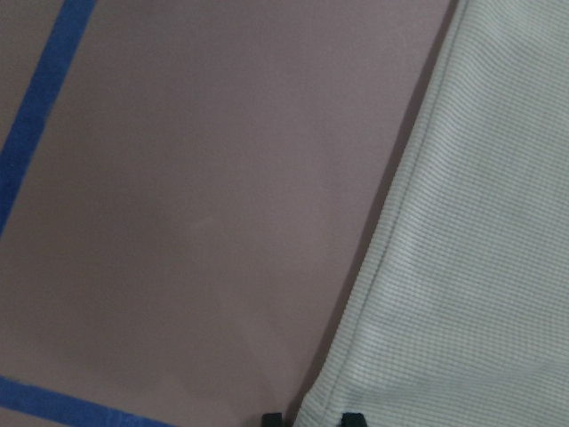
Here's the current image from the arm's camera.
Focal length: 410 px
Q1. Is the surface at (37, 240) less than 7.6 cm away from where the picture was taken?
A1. No

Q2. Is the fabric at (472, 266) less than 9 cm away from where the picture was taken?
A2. No

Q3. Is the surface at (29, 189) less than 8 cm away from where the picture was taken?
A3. No

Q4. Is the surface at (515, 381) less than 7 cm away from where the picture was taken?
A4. No

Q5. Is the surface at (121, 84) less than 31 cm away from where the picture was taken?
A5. Yes

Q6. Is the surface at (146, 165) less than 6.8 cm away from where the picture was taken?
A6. No

